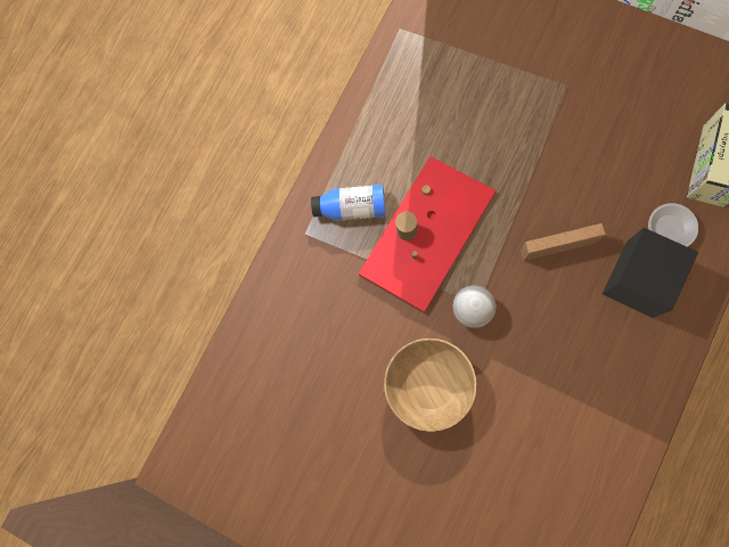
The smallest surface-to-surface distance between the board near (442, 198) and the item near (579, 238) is 7.3 cm.
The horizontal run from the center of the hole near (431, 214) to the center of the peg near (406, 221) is 4.3 cm.
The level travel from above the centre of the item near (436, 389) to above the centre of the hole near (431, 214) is 24.6 cm.
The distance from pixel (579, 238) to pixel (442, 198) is 20.1 cm.
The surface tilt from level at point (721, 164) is 0°.
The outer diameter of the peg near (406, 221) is 3.0 cm.
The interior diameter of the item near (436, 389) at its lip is 11.8 cm.
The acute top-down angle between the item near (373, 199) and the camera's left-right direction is 4°.
